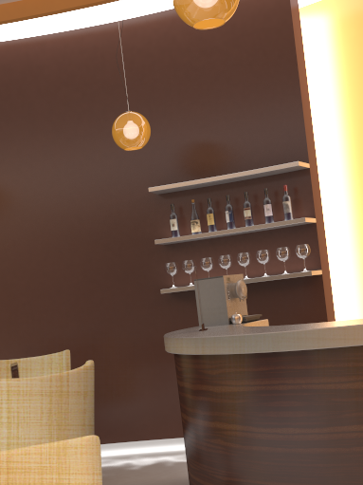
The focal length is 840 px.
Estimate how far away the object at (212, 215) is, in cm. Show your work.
Edges: (207, 198), (212, 232)
Actual size ≈ 28.3 cm
Size in the image = √((212 − 207)² + (232 − 198)²) = 34 px
Depth = focal length × actual size ÷ size in the image = 840 × 28.3 ÷ 34 = 699.2 cm
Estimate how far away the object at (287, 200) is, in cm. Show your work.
Edges: (284, 185), (289, 220)
Actual size ≈ 28.6 cm
Size in the image = √((289 − 284)² + (220 − 185)²) = 35 px
Depth = focal length × actual size ÷ size in the image = 840 × 28.6 ÷ 35 = 686.4 cm
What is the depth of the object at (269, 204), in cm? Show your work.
Edges: (265, 189), (269, 223)
Actual size ≈ 27.8 cm
Size in the image = √((269 − 265)² + (223 − 189)²) = 34 px
Depth = focal length × actual size ÷ size in the image = 840 × 27.8 ÷ 34 = 686.8 cm
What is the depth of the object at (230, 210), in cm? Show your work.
Edges: (227, 196), (231, 229)
Actual size ≈ 28.4 cm
Size in the image = √((231 − 227)² + (229 − 196)²) = 33 px
Depth = focal length × actual size ÷ size in the image = 840 × 28.4 ÷ 33 = 722.9 cm
